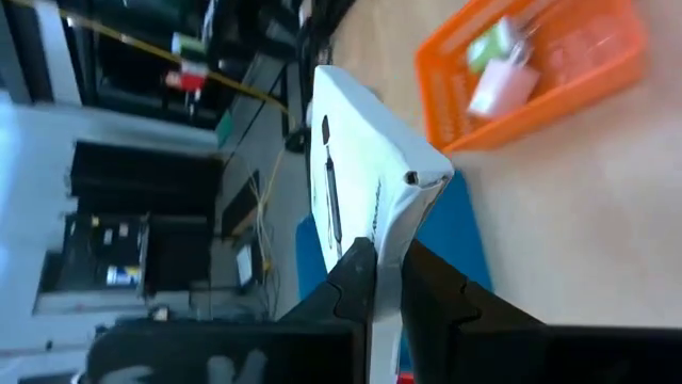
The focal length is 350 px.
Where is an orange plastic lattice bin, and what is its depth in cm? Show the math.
Pixel: (588, 42)
Edges: (419, 79), (644, 63)
Apparent size = sqrt((644 - 419)**2 + (79 - 63)**2) = 226 px
Physical size ~ 16.0 cm
Distance from the camera = focal length * physical size / apparent size = 350 * 16.0 / 226 = 24.8 cm
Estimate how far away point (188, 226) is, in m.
3.85
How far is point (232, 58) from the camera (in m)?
3.79
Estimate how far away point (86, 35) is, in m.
3.24
